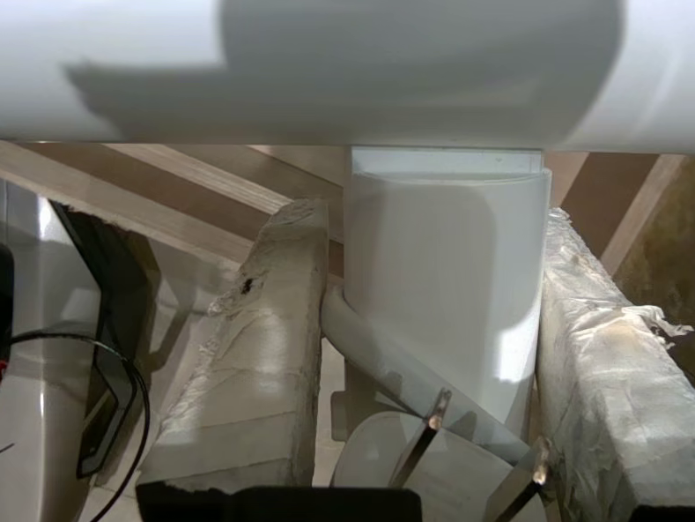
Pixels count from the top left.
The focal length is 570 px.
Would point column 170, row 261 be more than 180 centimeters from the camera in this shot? No.
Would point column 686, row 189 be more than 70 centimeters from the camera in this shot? No.
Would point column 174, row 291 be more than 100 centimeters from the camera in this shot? No.
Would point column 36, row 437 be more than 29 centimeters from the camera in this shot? Yes.
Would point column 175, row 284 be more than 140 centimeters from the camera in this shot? No.
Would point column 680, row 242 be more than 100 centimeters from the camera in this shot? No.
